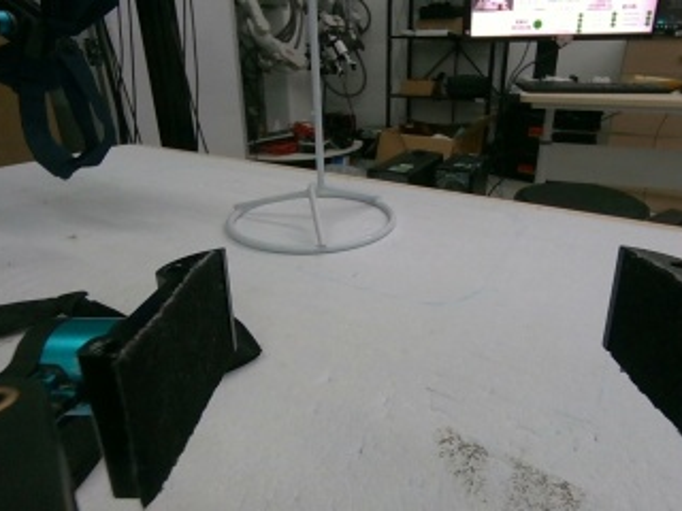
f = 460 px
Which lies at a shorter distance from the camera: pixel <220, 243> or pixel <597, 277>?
Pixel <597, 277>, it seems.
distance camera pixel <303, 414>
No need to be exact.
About 0.19 m.
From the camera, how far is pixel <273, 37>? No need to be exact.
It's 2.79 m away.
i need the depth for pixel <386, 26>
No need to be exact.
I'd say 3.10 m.
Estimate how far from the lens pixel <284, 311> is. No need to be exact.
About 0.26 m.
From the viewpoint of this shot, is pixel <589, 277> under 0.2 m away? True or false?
false
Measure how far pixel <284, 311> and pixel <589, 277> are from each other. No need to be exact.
I get 0.19 m.
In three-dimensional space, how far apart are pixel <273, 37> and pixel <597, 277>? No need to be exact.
About 2.89 m, straight-line.
